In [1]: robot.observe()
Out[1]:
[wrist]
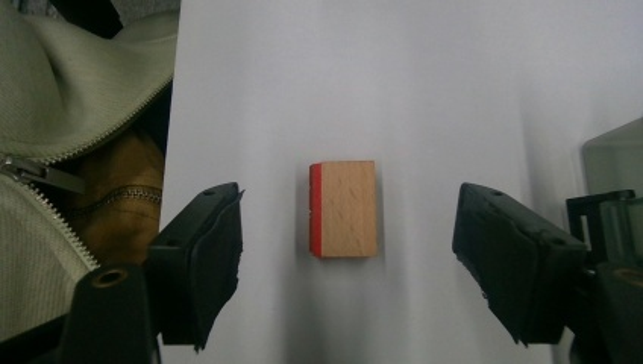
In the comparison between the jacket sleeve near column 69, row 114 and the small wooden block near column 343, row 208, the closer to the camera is the small wooden block.
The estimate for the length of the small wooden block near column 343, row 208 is 35mm.
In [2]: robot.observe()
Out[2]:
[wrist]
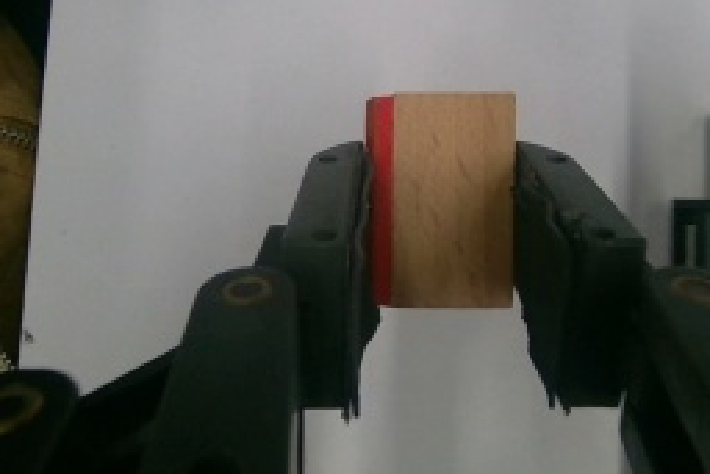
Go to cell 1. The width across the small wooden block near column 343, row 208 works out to 25mm.
